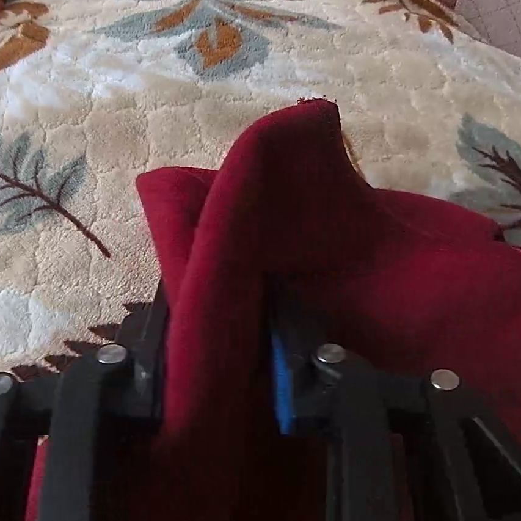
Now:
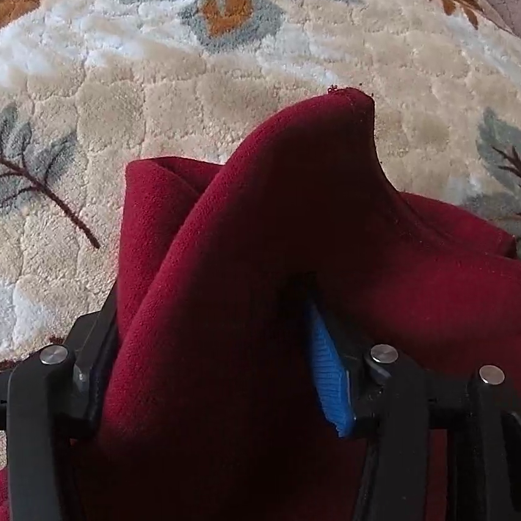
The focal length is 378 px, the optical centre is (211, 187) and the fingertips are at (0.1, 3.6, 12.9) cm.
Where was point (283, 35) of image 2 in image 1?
[270, 63]
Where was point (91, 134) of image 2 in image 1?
[99, 157]
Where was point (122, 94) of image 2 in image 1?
[127, 120]
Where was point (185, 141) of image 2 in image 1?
[186, 159]
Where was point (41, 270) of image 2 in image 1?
[55, 279]
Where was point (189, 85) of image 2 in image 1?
[187, 110]
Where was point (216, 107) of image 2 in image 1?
[212, 128]
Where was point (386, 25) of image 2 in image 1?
[365, 47]
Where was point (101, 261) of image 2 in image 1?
[112, 268]
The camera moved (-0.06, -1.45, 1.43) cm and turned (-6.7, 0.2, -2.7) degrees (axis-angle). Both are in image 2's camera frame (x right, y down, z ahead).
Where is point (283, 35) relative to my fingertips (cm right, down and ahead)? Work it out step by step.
Same point in image 1: (270, 63)
Lens distortion: too large to triangulate
Depth by eye ~ 19.2 cm
Right of the camera ~ 3.9 cm
Down from the camera ~ -8.3 cm
Offset = (right, down, depth) - fingertips = (3.9, -8.3, 19.2) - (0.1, 3.6, 12.9) = (3.8, -11.9, 6.3) cm
Between the fingers? no
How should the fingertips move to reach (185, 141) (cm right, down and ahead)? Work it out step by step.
Same point in image 1: (186, 159)
Lens distortion: small
With the camera's turn undone = (186, 159) rotated by (6.7, -0.2, 2.7) degrees = (187, 113)
Shift in y = 113 - 141 = -28 px
Pixels from centre = 113 - 187 = -74 px
Depth = (focal length * move down - pixels from centre * move ahead) / shift = (378 * (-1.45) - (-74) * 1.43) / (-28) = (-548.1 - (-105.82)) / (-28) = -442.28 / (-28) = 15.8 cm
Right of the camera = (x - centre x) * depth / focal length = (185 - 211) * 15.8 / 378 = -1.1 cm
Down from the camera = (y - centre y) * depth / focal length = (141 - 187) * 15.8 / 378 = -1.9 cm
Offset = (right, down, depth) - fingertips = (-1.1, -1.9, 15.8) - (0.1, 3.6, 12.9) = (-1.2, -5.5, 2.9) cm
Between the fingers? no
